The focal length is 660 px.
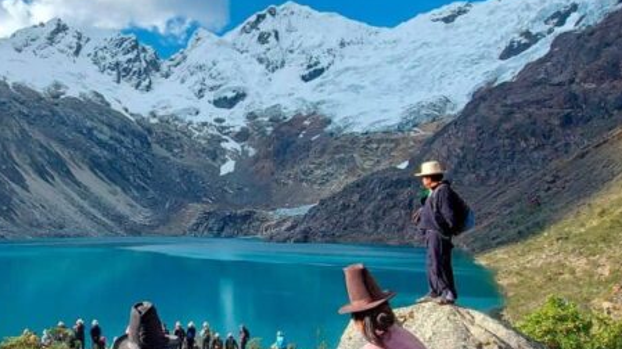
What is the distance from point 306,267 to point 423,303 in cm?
7052

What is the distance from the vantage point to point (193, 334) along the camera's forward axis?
26517mm

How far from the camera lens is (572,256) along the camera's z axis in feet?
163

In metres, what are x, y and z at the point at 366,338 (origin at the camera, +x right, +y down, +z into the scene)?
(0.39, 1.19, 4.78)

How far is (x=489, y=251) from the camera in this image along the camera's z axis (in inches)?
3107

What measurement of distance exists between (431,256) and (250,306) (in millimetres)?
41303

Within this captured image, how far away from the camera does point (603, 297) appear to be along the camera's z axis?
112 ft

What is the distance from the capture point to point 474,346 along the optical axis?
805cm

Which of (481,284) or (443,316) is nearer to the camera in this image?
(443,316)

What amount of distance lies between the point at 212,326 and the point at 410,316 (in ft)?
109

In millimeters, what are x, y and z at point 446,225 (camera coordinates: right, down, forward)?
(1710, 658, 8662)

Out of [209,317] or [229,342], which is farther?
[209,317]

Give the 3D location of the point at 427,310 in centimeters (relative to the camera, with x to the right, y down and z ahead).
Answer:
(153, 182, 890)

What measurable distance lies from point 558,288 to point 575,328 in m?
31.2

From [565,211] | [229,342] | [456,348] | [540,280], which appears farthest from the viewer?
[565,211]

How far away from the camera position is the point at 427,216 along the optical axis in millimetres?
8815

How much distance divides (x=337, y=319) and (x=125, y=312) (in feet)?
46.8

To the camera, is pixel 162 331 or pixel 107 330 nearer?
pixel 162 331

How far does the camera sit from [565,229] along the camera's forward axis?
61685 mm

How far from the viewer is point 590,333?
1369cm

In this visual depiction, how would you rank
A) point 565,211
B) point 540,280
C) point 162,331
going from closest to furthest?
point 162,331 → point 540,280 → point 565,211

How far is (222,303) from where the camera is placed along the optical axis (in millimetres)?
49558

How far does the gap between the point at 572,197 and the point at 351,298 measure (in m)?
74.7
